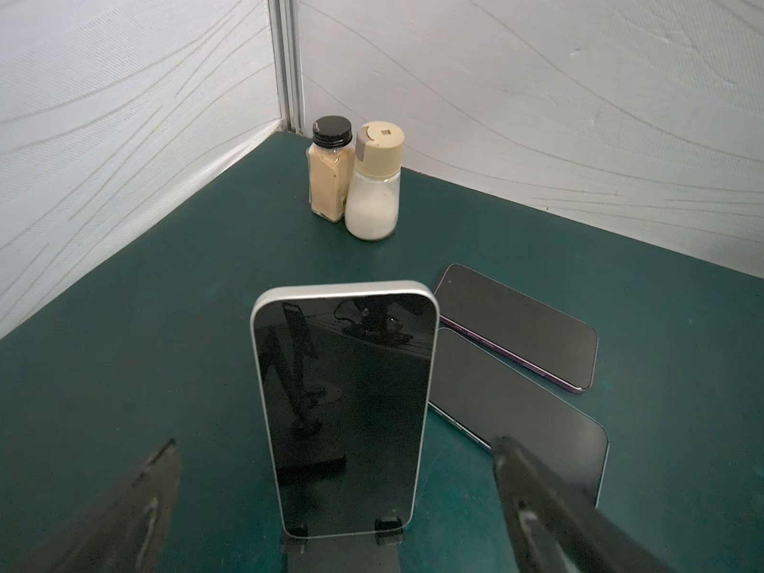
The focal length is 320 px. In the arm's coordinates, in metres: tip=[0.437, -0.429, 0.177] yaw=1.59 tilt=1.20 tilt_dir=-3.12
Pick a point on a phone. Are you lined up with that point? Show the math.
Phone: pixel (539, 337)
Spot straight below the gripper: (333, 516)
Error right in the image ≈ 0.195 m
Error up in the image ≈ 0.131 m
Image right, in the arm's axes = (cos(yaw), sin(yaw)) = (cos(1.59), sin(1.59)) = (-0.019, 1.000)
Image up, in the arm's axes = (-sin(yaw), cos(yaw)) = (-1.000, -0.019)
Move = error right × image right + error up × image up = 0.195 × (-0.019, 1.000) + 0.131 × (-1.000, -0.019) = (-0.135, 0.193) m
Target = tip + move = (0.437, -0.429) + (-0.135, 0.193) = (0.302, -0.236) m
Length of the move = √((-0.135)² + 0.193²) = 0.236 m
Lined up (within 0.02 m)? 0.236 ≥ 0.02, so no
